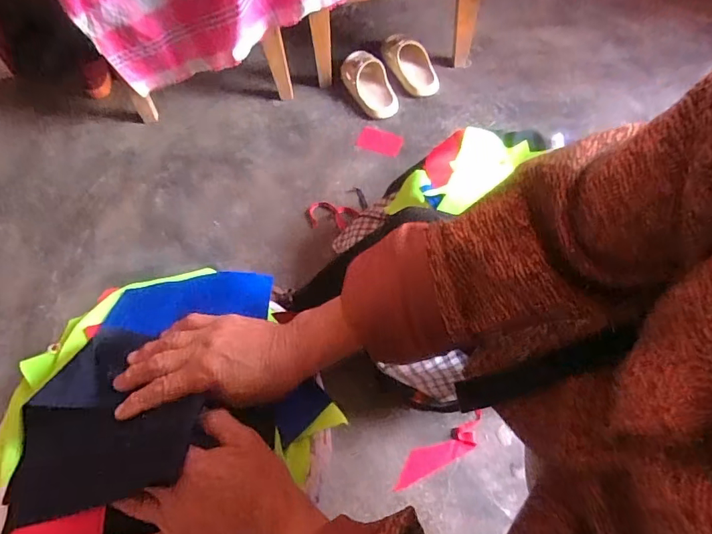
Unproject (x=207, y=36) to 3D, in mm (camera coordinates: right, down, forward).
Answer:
(-302, -467, 969)

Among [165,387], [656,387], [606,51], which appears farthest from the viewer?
[606,51]

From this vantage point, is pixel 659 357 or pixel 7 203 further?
pixel 7 203

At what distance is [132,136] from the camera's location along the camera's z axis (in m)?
1.139

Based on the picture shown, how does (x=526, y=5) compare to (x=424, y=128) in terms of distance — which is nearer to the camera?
(x=424, y=128)

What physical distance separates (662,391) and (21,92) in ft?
4.970

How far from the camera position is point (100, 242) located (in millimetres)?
1007

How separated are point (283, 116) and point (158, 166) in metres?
0.312

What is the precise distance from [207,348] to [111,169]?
0.900 metres

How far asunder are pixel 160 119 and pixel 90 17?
25.6 centimetres

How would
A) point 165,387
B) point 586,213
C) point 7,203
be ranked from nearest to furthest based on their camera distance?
point 586,213
point 165,387
point 7,203

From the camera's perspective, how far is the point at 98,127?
3.858 feet

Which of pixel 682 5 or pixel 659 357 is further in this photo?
pixel 682 5

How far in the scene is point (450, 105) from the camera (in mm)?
1132

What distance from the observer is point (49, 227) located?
1.030 metres

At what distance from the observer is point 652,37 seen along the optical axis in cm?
124.7

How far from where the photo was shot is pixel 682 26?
125.9cm

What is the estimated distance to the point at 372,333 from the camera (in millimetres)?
390

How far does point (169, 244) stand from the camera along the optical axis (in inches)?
38.57

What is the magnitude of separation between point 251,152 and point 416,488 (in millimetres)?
775

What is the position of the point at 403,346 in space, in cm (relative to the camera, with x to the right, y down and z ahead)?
(3.9, 6.5, 39.3)

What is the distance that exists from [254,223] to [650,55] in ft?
3.436

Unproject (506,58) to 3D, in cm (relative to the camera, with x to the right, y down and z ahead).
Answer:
(37.7, -52.2, 120.6)
